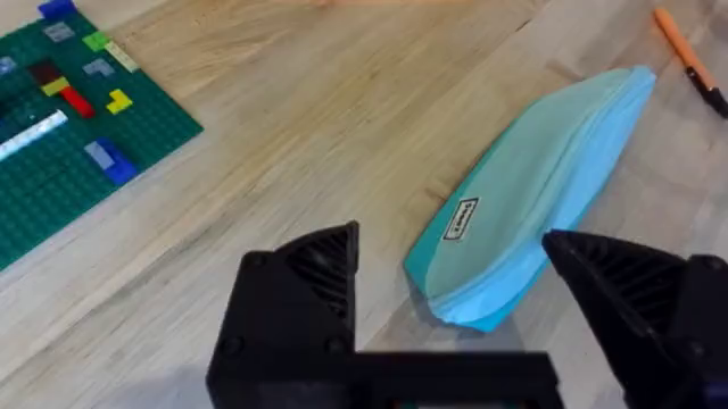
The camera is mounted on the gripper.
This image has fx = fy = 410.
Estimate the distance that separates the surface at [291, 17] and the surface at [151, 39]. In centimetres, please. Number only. 11.9
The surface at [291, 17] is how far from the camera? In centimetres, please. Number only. 37.5
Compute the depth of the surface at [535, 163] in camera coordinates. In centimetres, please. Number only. 25.1
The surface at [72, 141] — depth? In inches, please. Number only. 11.2
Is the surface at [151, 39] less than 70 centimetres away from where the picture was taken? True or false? True
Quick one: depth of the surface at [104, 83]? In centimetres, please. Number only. 30.7
